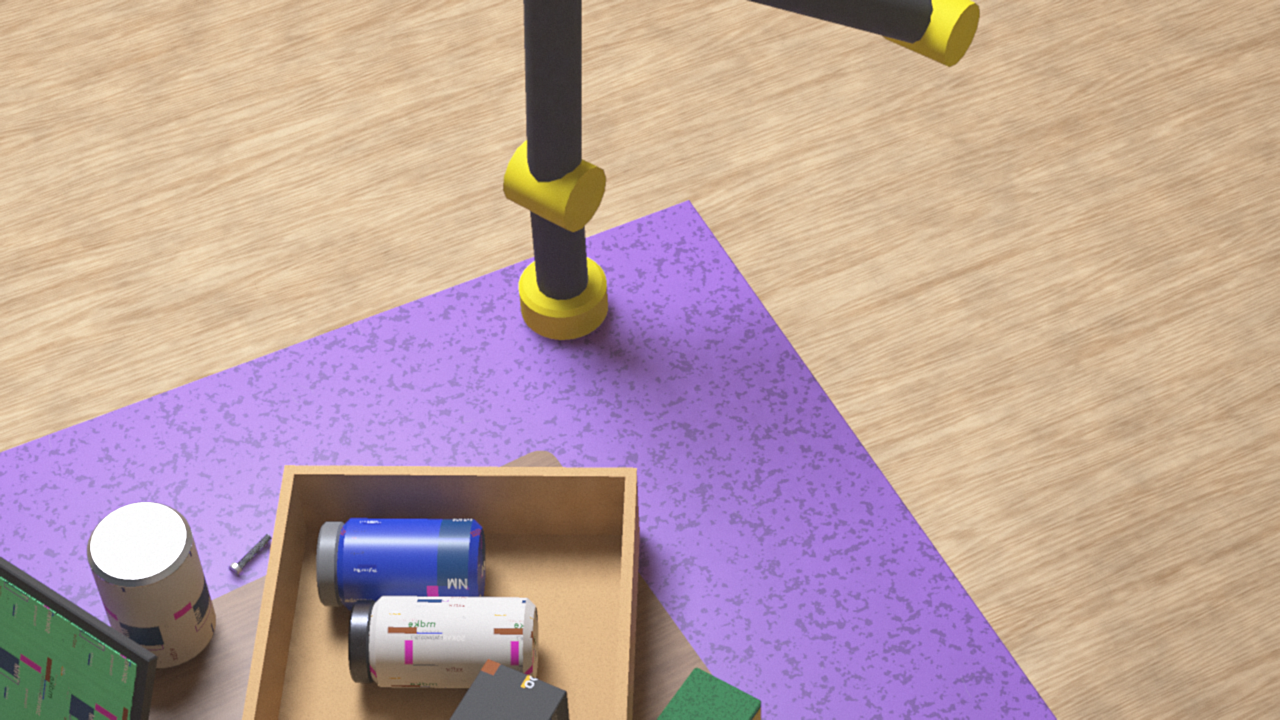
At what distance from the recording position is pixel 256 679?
63.32 inches

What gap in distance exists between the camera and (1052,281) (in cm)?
283.5

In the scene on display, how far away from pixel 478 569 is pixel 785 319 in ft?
3.833

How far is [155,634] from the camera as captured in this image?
166.9 cm

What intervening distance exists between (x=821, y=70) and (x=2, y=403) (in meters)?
1.129

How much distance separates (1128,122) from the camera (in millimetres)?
3012

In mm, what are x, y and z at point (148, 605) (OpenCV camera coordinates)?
(-344, 172, 1642)

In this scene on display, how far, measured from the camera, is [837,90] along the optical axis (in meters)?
3.067

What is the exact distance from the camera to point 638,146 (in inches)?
118.46

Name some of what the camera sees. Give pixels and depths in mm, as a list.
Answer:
- can (153, 581): 1626 mm

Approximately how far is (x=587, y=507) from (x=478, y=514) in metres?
0.083

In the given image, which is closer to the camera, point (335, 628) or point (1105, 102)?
point (335, 628)

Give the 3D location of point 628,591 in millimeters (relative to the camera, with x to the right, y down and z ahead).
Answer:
(-8, 162, 1648)

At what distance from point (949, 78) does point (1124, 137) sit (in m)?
0.243

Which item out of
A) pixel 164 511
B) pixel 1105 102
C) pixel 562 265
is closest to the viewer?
pixel 164 511

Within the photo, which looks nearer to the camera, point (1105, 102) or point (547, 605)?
point (547, 605)

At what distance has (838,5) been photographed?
1.792 meters

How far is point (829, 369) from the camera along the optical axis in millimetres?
2754
